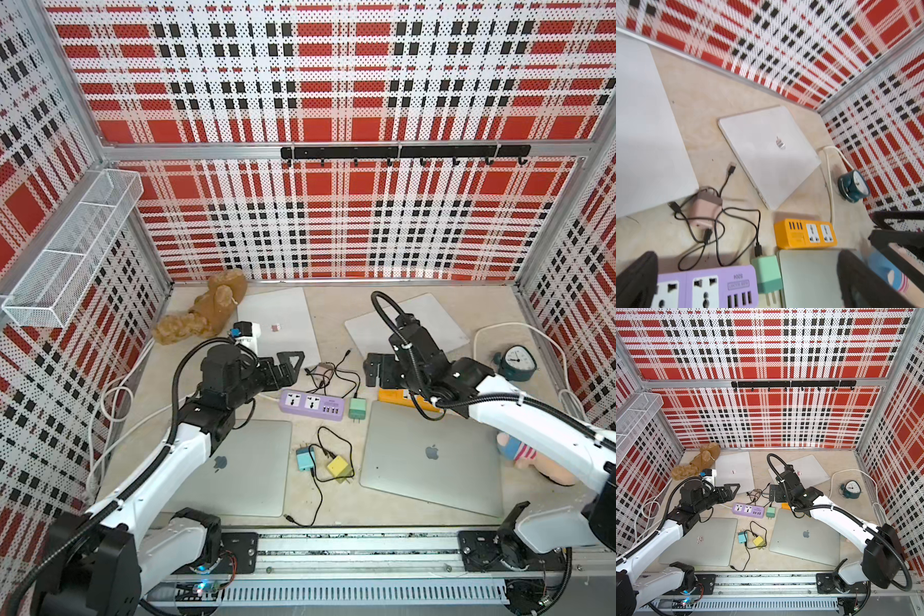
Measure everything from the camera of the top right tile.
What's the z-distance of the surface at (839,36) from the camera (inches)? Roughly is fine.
Roughly 24 inches from the viewpoint.
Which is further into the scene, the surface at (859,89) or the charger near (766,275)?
The surface at (859,89) is further away.
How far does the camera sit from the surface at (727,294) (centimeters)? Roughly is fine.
Maybe 23 centimeters.
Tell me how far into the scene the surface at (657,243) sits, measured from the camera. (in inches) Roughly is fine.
Depth: 9 inches.
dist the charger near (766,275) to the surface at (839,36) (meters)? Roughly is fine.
That's roughly 0.65 meters.
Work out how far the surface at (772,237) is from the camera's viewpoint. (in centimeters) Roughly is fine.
I'd estimate 35 centimeters.
